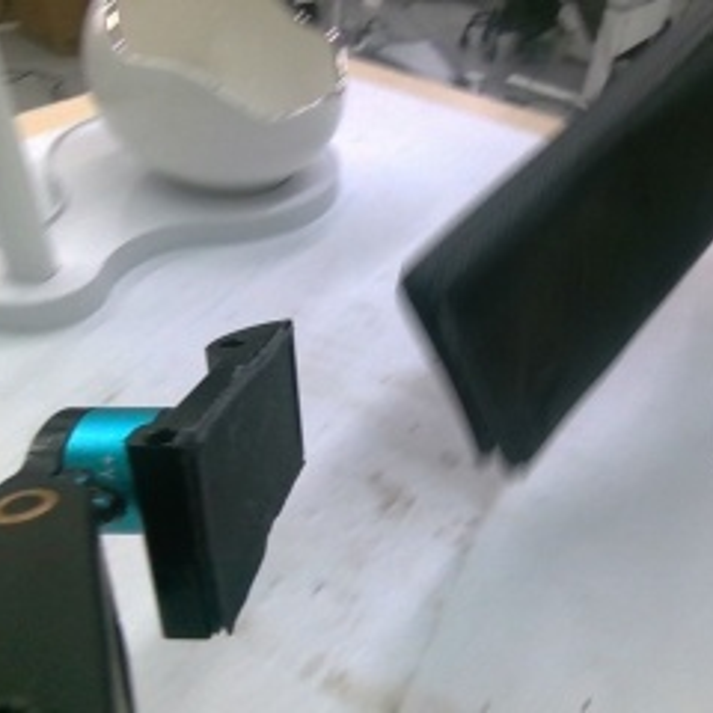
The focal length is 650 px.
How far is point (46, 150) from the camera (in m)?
0.407
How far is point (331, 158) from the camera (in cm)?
42.9
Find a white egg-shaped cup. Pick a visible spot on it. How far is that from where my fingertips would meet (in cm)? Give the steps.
Where the fingertips would meet: at (509, 399), depth ≈ 11.4 cm
White egg-shaped cup: at (179, 114), depth ≈ 31.5 cm
Forward = object depth - fingertip depth = 31.5 - 11.4 = 20.1 cm
Right of the fingertips ≈ -14.5 cm
Down from the fingertips ≈ -12.6 cm
Straight-line distance = √(forward² + right² + down²) = √(20.1² + (-14.5)² + (-12.6)²) = 27.8 cm
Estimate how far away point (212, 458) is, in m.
0.078
